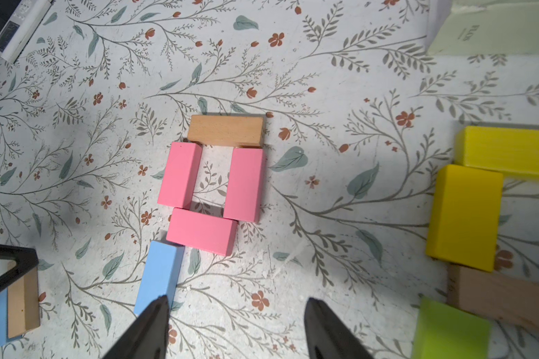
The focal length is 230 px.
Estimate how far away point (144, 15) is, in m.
0.316
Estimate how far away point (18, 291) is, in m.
0.250
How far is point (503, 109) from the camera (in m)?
0.170
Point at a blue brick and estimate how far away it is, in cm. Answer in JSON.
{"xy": [161, 269], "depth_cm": 20.7}
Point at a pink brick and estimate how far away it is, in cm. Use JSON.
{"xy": [204, 232], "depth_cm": 20.3}
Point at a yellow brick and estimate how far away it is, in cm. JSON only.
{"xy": [461, 240], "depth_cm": 14.8}
